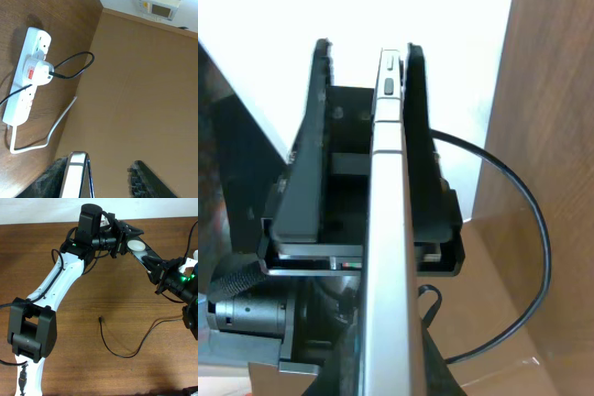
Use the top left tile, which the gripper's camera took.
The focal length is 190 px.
range the phone at (76, 181) to point (59, 185) ... 0.006 m
range to the white socket at (25, 82) ... 0.390 m
which farther the phone at (76, 181) or point (38, 65) ... point (38, 65)
